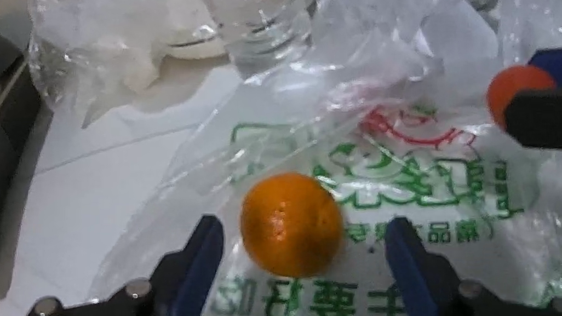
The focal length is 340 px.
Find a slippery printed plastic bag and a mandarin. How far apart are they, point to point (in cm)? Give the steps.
Slippery printed plastic bag: pixel (359, 312), depth ≈ 12.9 cm
Mandarin: pixel (291, 224), depth ≈ 12.5 cm
Offset across the image ≈ 5.0 cm
Depth offset = 12.9 − 12.5 = 0.4 cm
Straight-line distance = √(offset across the image² + depth offset²) = √(5.0² + 0.4²) = 5.0 cm
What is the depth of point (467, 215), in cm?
14.3
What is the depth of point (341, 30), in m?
0.161
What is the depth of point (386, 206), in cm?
16.0
